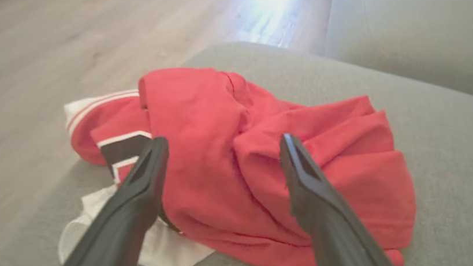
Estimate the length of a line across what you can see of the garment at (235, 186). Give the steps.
Real span ≈ 12.6 cm
Edge pixels: (224, 252), (254, 85)
Span in pixels = √((254 - 224)² + (252 - 85)²) = 170 px
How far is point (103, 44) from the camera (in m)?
1.070
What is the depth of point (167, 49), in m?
1.084
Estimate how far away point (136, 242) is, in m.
0.071
